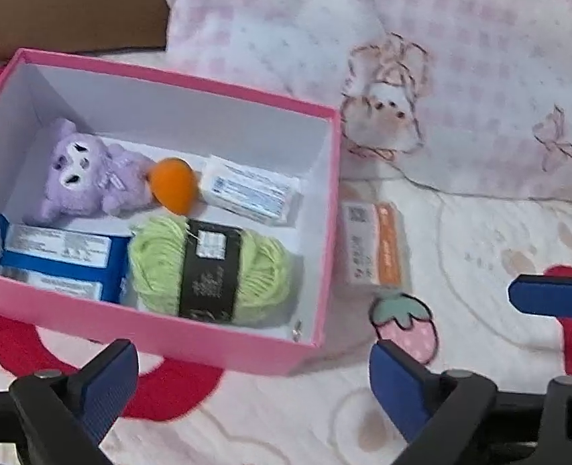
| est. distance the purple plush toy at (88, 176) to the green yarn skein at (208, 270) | 145 mm |
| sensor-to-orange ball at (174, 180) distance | 427 mm |
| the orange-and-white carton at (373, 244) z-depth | 445 mm |
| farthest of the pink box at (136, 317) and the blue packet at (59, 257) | The blue packet |
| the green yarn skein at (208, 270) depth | 358 mm |
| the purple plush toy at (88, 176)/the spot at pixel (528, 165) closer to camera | The purple plush toy at (88, 176) |
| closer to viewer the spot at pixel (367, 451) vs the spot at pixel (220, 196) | The spot at pixel (367, 451) |
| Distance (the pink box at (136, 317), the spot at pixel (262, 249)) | 113 mm |
